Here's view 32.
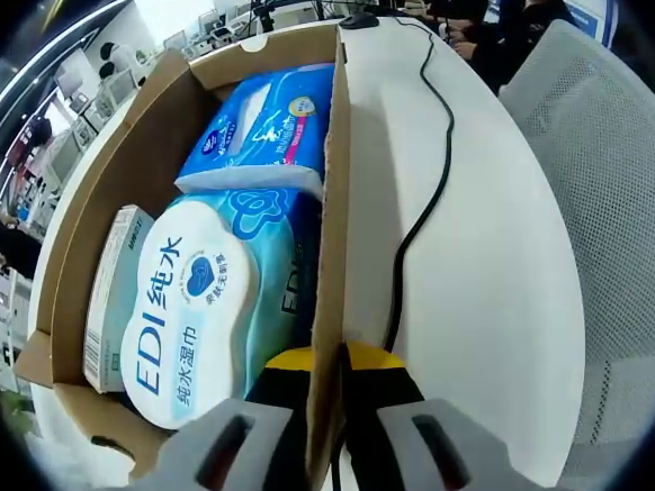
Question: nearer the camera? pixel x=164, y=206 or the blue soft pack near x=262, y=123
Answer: the blue soft pack near x=262, y=123

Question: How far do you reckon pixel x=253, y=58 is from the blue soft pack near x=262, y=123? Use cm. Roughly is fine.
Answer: roughly 10 centimeters

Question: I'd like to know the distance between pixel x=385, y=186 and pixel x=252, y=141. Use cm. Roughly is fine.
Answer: roughly 9 centimeters

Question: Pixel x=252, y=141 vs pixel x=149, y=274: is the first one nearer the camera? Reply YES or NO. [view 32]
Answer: NO

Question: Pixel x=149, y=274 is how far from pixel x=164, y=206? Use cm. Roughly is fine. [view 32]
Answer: roughly 10 centimeters

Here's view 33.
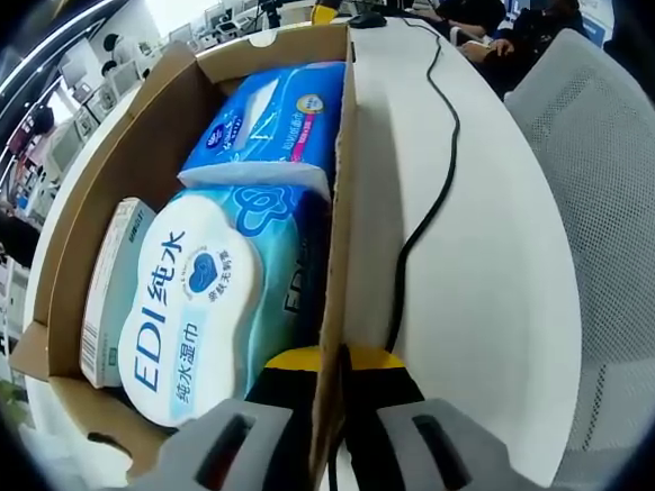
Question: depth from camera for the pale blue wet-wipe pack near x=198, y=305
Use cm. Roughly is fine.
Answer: roughly 8 centimeters

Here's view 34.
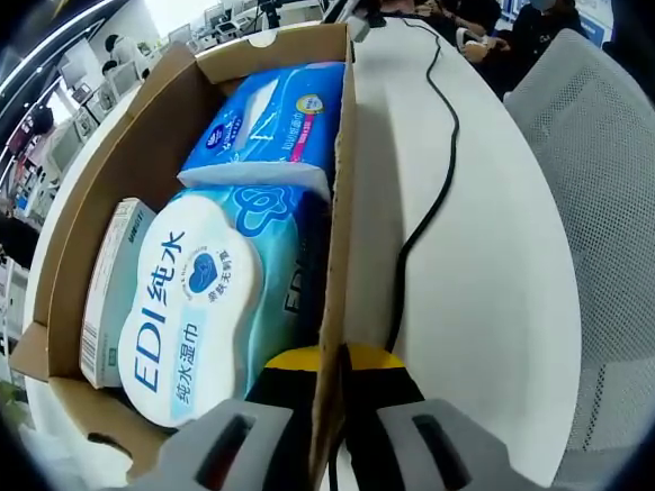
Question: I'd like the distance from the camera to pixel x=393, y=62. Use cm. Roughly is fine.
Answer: roughly 25 centimeters

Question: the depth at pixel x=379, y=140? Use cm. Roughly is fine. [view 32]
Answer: roughly 18 centimeters

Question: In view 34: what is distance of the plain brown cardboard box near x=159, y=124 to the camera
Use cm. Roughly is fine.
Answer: roughly 14 centimeters

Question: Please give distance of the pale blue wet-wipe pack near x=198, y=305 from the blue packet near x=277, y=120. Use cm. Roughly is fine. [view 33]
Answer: roughly 11 centimeters

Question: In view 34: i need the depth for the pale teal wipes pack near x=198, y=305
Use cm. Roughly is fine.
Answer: roughly 8 centimeters

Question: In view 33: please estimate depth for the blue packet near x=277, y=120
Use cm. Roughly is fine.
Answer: roughly 12 centimeters

